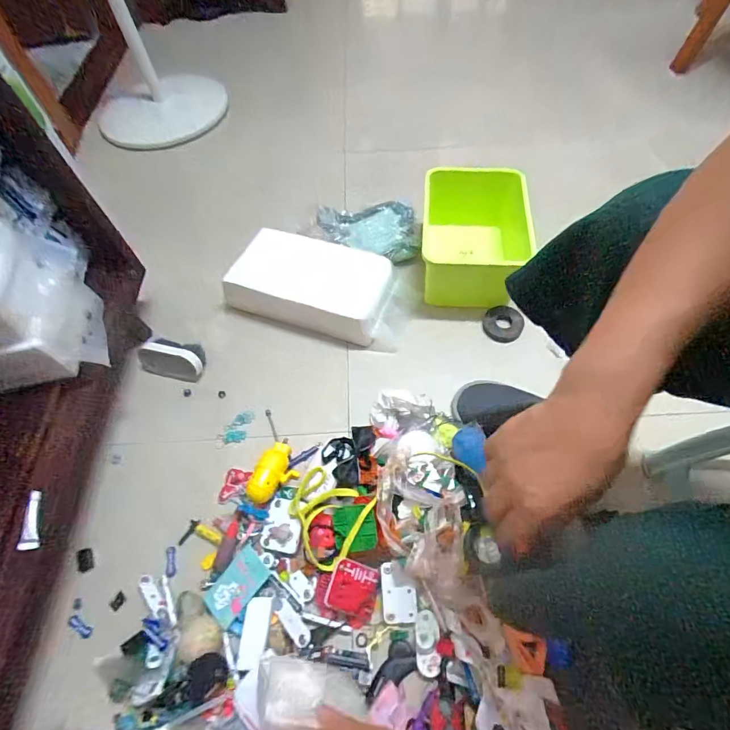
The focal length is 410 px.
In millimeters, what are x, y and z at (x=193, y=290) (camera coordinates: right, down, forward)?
(-372, -162, 885)

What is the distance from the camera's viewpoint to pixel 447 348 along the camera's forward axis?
2.650 ft

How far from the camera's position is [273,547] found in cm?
60.2

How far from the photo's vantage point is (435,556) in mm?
550

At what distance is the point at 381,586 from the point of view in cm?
56.5

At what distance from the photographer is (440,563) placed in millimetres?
540

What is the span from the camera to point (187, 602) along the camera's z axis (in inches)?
22.75

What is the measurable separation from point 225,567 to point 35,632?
264 millimetres

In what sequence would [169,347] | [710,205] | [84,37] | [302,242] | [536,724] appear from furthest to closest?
[84,37] > [302,242] > [169,347] > [536,724] > [710,205]

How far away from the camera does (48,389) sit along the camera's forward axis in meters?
0.71

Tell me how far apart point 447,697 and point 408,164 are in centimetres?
125.1

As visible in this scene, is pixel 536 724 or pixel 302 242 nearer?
pixel 536 724

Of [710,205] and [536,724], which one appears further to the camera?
[536,724]

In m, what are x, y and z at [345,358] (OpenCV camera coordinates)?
(-0.038, -0.013, 0.822)

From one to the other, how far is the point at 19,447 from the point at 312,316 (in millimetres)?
521

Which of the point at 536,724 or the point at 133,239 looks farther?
the point at 133,239

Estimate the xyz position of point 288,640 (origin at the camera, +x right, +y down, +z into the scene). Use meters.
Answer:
(-0.104, 0.372, 0.551)

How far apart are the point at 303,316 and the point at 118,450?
16.34 inches

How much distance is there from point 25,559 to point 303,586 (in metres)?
0.41

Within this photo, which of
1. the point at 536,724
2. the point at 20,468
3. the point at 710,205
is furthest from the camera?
the point at 20,468

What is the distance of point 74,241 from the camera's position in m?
0.73

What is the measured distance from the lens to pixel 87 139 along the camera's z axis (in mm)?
1116

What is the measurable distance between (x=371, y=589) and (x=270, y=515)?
18.5 cm
